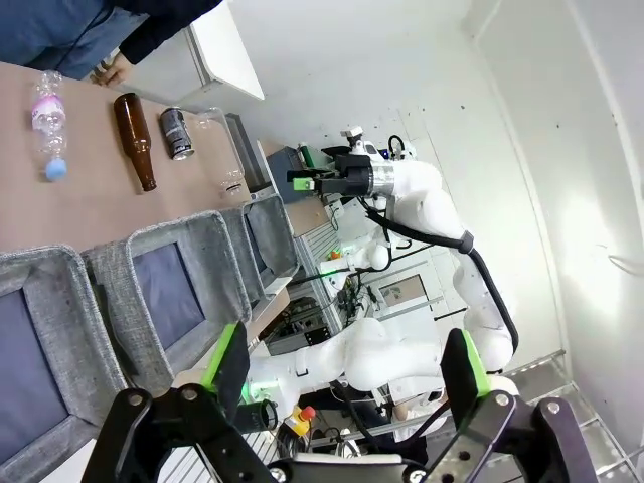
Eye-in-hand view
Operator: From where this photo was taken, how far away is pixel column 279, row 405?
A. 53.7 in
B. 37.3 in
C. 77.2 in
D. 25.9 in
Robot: B
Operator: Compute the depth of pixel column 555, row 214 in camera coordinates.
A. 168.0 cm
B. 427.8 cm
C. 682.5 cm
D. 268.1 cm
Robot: D
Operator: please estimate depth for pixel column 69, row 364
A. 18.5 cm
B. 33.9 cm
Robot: B
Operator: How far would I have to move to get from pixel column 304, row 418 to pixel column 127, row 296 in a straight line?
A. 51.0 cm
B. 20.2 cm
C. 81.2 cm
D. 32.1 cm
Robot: C
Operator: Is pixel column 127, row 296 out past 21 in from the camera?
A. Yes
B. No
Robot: B
